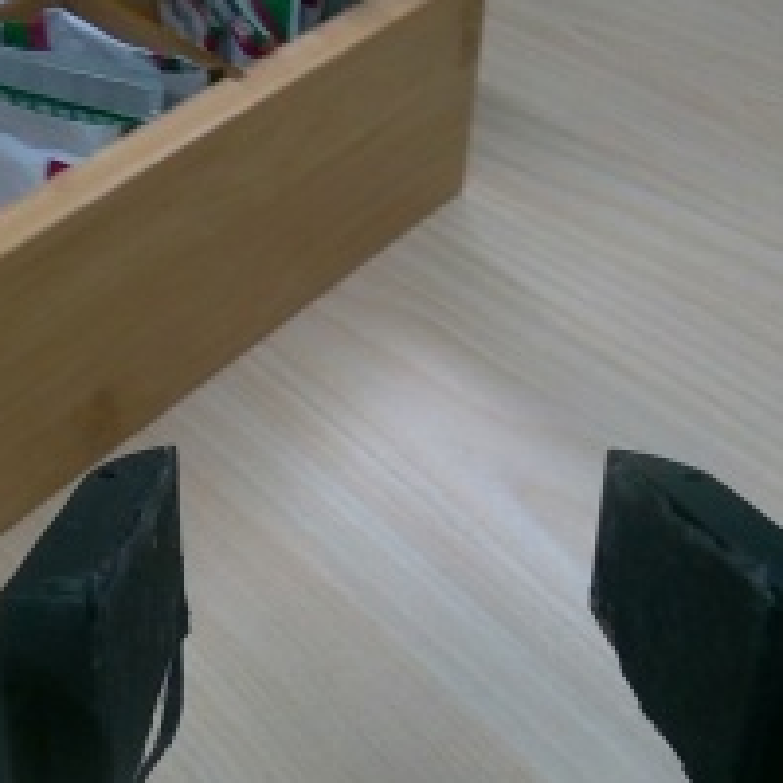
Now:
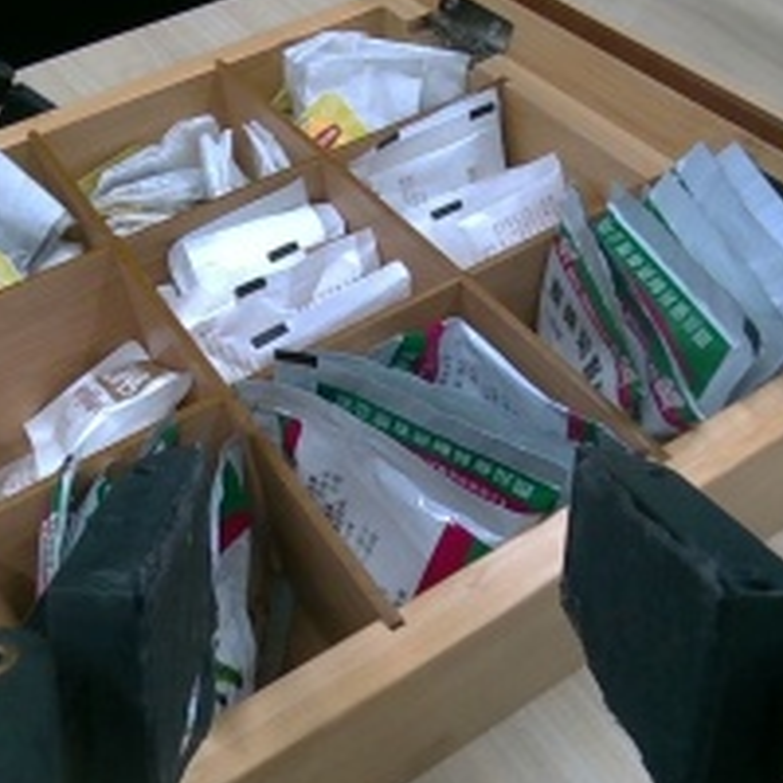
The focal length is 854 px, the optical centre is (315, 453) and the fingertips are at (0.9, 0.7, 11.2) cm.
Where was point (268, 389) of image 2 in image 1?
out of view
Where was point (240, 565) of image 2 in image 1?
out of view
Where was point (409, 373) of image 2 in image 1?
[4, 47]
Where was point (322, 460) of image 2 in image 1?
out of view
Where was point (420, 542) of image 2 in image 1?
[24, 186]
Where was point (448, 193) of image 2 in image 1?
out of view
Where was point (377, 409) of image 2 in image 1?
out of view
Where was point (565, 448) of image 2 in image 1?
[153, 79]
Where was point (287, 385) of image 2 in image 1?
out of view
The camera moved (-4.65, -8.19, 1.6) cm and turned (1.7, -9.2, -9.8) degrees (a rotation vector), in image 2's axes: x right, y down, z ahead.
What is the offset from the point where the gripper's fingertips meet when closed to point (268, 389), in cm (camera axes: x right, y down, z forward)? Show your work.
Match in image 1: out of view, so can't triangulate
Estimated depth ≈ 20.2 cm
Right of the camera = (x - centre x) * depth / focal length = (268 - 315) * 20.2 / 854 = -1.1 cm
Down from the camera = (y - centre y) * depth / focal length = (389 - 453) * 20.2 / 854 = -1.5 cm
From the fingertips = (right, down, depth) - fingertips = (-1.1, -1.5, 20.2) - (0.9, 0.7, 11.2) = (-2.0, -2.2, 9.0) cm
Between the fingers? no
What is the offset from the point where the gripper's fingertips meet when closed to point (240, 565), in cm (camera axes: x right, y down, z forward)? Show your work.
Match in image 1: out of view, so can't triangulate
Estimated depth ≈ 19.8 cm
Right of the camera = (x - centre x) * depth / focal length = (240 - 315) * 19.8 / 854 = -1.7 cm
Down from the camera = (y - centre y) * depth / focal length = (565 - 453) * 19.8 / 854 = 2.6 cm
From the fingertips = (right, down, depth) - fingertips = (-1.7, 2.6, 19.8) - (0.9, 0.7, 11.2) = (-2.6, 1.9, 8.6) cm
Between the fingers? no
